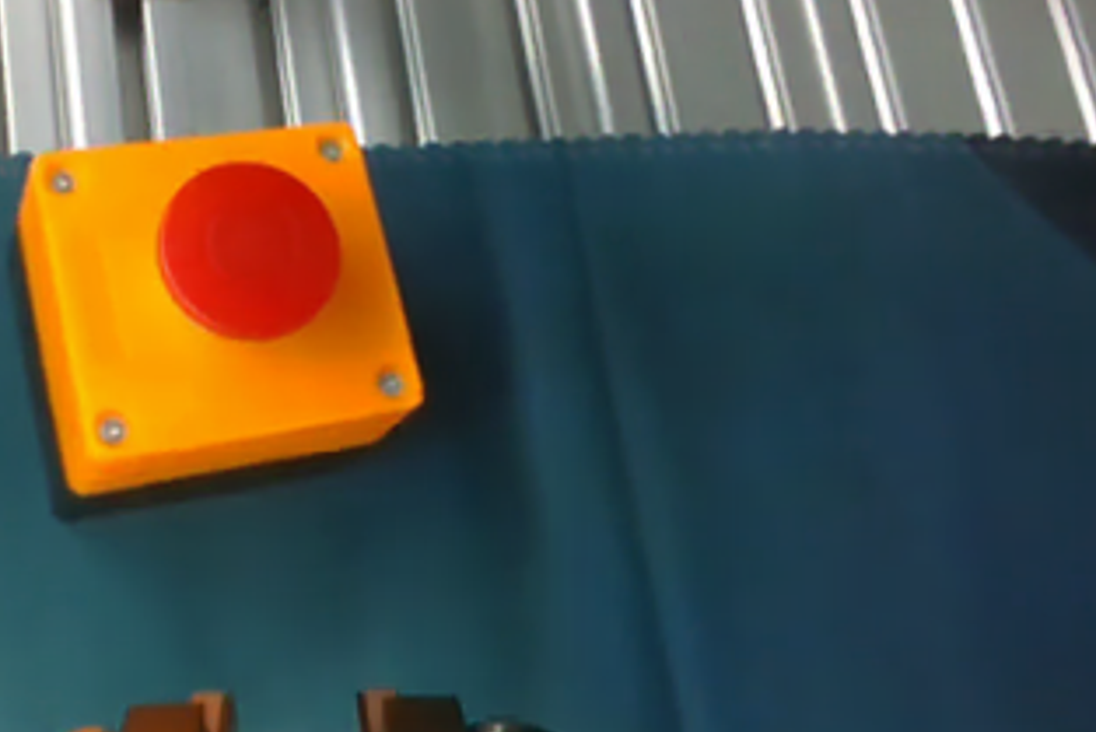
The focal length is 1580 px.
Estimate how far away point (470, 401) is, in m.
0.426
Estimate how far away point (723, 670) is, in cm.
42.2
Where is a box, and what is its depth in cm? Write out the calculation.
Position in the image: (218, 313)
Endpoints: (41, 331), (388, 266)
Apparent size = sqrt((388 - 41)^2 + (331 - 266)^2) = 353 px
Real size: about 7.9 cm
Distance from the camera = focal length * real size / apparent size = 1580 * 7.9 / 353 = 35.4 cm
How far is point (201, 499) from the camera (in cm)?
39.7
